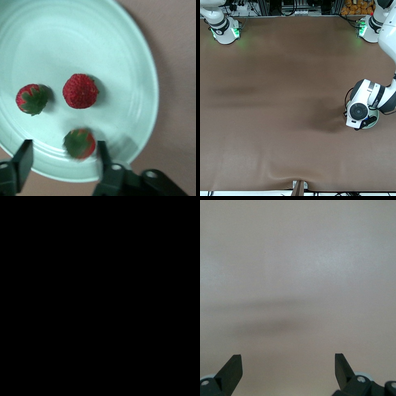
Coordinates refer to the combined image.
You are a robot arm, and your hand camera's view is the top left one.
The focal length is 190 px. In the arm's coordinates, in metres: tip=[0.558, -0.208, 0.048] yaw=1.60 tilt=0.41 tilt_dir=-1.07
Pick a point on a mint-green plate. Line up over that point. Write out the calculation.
Mint-green plate: pixel (65, 29)
Spot straight below the gripper: (71, 146)
Offset right in the image ≈ -0.012 m
Offset up in the image ≈ 0.106 m
Image right, in the arm's axes = (cos(yaw), sin(yaw)) = (cos(1.60), sin(1.60)) = (-0.029, 1.000)
Image up, in the arm's axes = (-sin(yaw), cos(yaw)) = (-1.000, -0.029)
Move = offset right * image right + offset up * image up = -0.012 * (-0.029, 1.000) + 0.106 * (-1.000, -0.029) = (-0.106, -0.015) m
New position = tip + move = (0.558, -0.208) + (-0.106, -0.015) = (0.452, -0.223) m
Length of the move = sqrt((-0.106)^2 + (-0.015)^2) = 0.107 m
Lined up already (within 0.02 m)? 0.107 >= 0.02, so no
